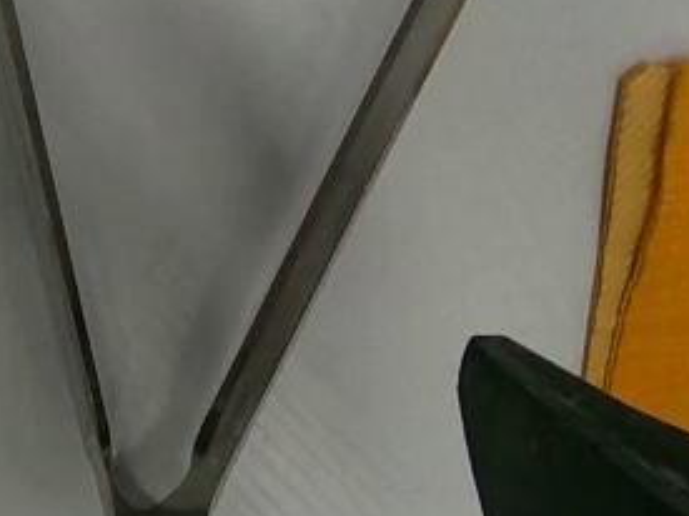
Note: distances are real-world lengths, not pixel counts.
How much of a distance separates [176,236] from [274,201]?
2.2 centimetres

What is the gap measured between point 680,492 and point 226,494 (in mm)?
161

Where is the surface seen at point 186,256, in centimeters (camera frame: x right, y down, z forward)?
(-3.4, 0.0, 20.6)

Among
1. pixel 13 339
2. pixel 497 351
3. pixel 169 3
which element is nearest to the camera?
pixel 497 351

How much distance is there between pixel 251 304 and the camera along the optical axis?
21.5 cm

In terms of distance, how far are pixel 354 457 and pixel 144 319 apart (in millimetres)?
65

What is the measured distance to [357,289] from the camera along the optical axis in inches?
8.68

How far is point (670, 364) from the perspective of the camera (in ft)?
0.820

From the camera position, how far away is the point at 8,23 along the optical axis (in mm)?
175

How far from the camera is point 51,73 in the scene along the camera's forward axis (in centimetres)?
18.1

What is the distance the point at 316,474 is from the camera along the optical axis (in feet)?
0.788

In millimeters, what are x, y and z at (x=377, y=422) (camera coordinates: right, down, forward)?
(7, 39, 238)

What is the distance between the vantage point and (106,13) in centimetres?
17.9

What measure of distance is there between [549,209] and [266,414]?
3.11 inches

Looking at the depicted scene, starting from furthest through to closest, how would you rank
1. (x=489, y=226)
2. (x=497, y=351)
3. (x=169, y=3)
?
(x=489, y=226) > (x=169, y=3) > (x=497, y=351)

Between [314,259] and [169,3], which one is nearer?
[169,3]

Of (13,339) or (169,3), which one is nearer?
(169,3)

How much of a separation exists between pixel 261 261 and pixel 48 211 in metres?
0.047

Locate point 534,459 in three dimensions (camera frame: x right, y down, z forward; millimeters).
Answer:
(23, 24, 123)

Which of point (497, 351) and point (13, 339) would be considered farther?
point (13, 339)

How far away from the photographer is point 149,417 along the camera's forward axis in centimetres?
22.0

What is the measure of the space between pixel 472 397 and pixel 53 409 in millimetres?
105

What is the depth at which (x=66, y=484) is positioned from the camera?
22.3 centimetres
